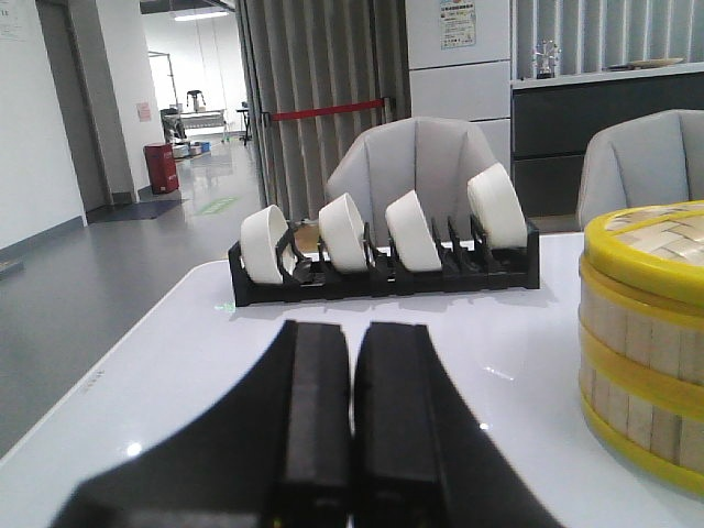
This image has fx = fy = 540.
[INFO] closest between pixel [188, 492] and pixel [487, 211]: pixel [188, 492]
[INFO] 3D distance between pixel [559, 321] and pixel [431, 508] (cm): 57.9
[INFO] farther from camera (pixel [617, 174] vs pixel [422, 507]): pixel [617, 174]
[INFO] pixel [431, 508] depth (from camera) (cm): 7.3
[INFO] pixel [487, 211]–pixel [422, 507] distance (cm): 64.7
